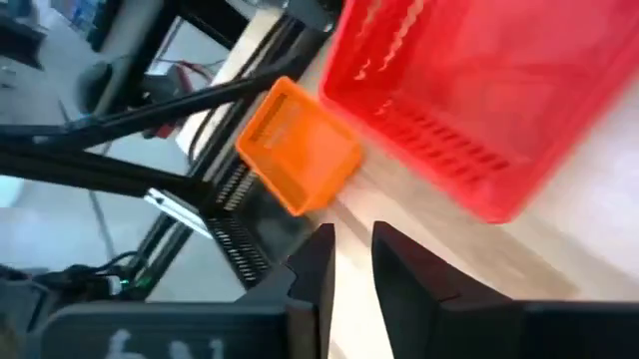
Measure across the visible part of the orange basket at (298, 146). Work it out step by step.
Real size ~ 14.6 cm
Opposite edges: (254, 116), (341, 188)
Size in the image = sqrt((341 - 254)**2 + (188 - 116)**2) = 113 px
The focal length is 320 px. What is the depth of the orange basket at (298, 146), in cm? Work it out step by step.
Distance from the camera = focal length * real size / size in the image = 320 * 14.6 / 113 = 41.3 cm
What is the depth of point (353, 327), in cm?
35.3
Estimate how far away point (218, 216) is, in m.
0.470
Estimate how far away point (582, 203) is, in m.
0.272
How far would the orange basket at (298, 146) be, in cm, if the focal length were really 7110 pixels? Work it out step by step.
Distance from the camera = focal length * real size / size in the image = 7110 * 14.6 / 113 = 918.6 cm
